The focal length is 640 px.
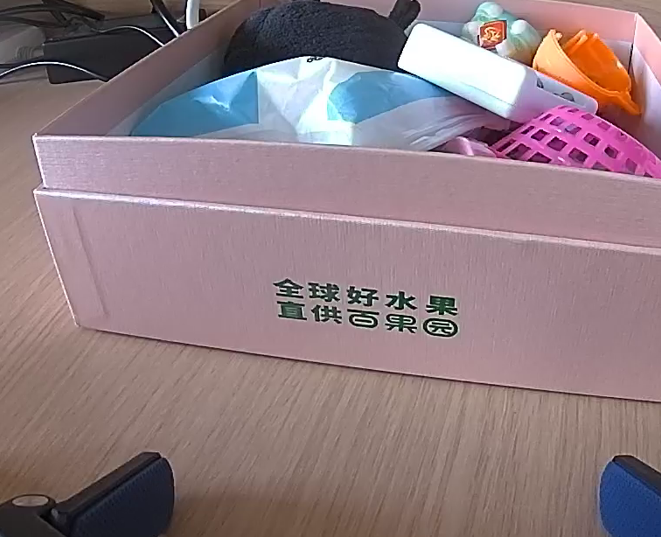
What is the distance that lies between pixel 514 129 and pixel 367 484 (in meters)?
0.111

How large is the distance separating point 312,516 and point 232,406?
43mm

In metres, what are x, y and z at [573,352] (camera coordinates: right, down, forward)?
(0.062, 0.021, 0.158)

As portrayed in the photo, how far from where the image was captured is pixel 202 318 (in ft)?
0.607

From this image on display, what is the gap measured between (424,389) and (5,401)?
0.127 m

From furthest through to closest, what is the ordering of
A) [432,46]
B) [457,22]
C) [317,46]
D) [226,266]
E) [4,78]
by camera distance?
[4,78]
[457,22]
[317,46]
[432,46]
[226,266]

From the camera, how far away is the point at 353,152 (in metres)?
0.144

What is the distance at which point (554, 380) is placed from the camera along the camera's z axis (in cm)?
16.6

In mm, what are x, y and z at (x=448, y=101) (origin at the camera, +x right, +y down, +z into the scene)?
(35, -51, 191)

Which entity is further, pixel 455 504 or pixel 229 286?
pixel 229 286

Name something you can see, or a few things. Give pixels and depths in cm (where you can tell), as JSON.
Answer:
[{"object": "small pastel toy", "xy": [495, 32], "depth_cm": 26.5}, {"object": "blue-and-white bag", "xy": [307, 102], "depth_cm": 18.9}, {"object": "pink mesh ball", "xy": [578, 146]}, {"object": "pink box", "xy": [394, 277], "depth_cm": 15.9}, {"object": "orange funnel", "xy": [587, 63], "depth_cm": 24.3}, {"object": "black plush", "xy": [307, 37], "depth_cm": 25.6}]

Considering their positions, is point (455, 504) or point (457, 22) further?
point (457, 22)

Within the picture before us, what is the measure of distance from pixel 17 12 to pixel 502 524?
52.6cm

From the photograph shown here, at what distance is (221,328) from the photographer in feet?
0.612

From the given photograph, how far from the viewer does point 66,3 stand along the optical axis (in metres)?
0.460

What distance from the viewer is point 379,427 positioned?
0.167 m

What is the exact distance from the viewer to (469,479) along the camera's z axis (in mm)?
151

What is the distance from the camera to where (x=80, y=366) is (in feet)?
0.631
